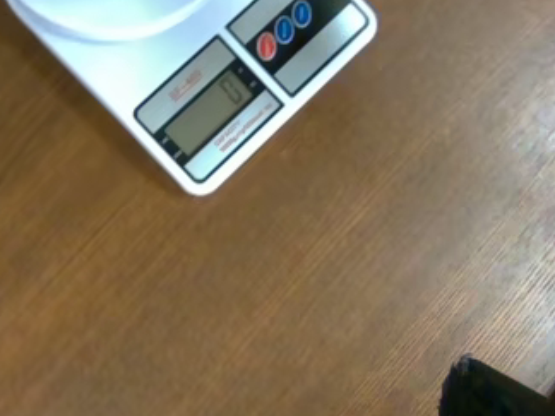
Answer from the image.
does the spot at pixel (x=497, y=47) exceed 200mm in distance from the camera
(yes/no)

yes

the depth at the spot at pixel (x=283, y=228)? Reply in plain English.

Roughly 326mm from the viewpoint.

Which is farther away in this picture, the spot at pixel (x=516, y=28) or the spot at pixel (x=172, y=291)? Reply in plain English.

I'd go with the spot at pixel (x=516, y=28).

